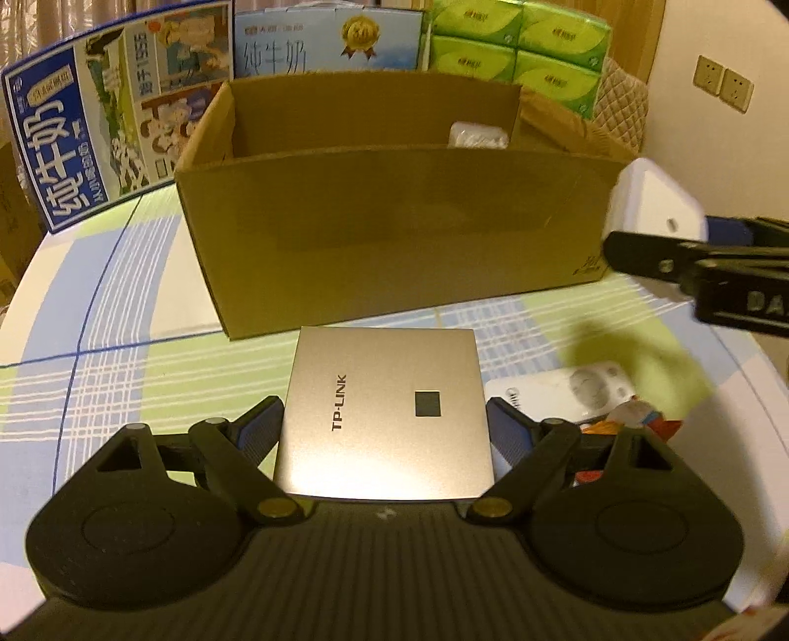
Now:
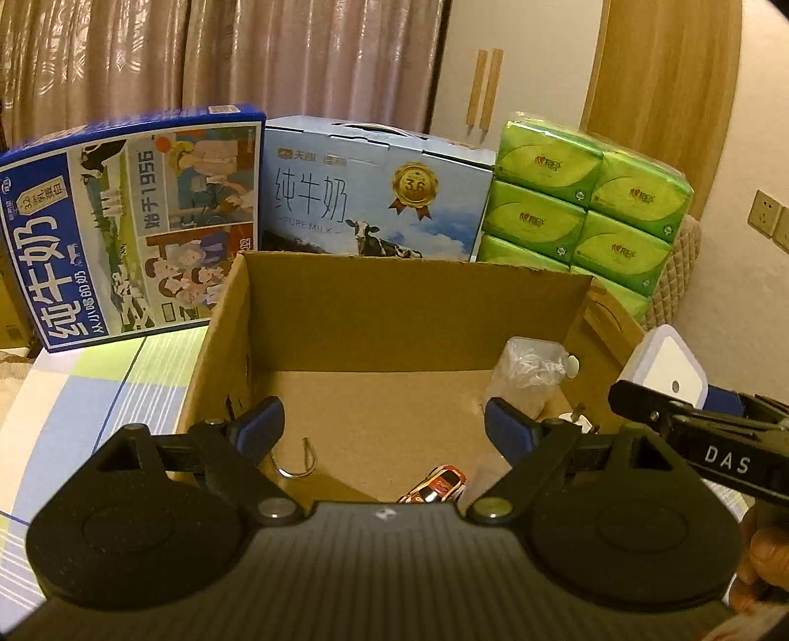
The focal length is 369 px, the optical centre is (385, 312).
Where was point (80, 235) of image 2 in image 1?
[84, 112]
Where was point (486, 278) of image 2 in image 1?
[427, 82]
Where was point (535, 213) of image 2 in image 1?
[471, 58]
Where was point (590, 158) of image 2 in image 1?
[512, 8]
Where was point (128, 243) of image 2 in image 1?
[126, 110]
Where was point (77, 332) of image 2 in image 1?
[79, 204]
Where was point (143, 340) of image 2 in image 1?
[139, 199]
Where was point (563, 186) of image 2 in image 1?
[492, 32]
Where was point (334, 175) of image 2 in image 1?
[293, 38]
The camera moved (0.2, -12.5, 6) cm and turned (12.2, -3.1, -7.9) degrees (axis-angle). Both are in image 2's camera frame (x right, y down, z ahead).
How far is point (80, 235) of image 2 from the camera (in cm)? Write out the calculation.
Match in image 1: (84, 112)
Lens distortion: too large to triangulate
Depth ≈ 24.5 cm
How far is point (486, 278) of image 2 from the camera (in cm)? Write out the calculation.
Match in image 1: (427, 82)
Lens distortion: too large to triangulate
Depth ≈ 30.6 cm
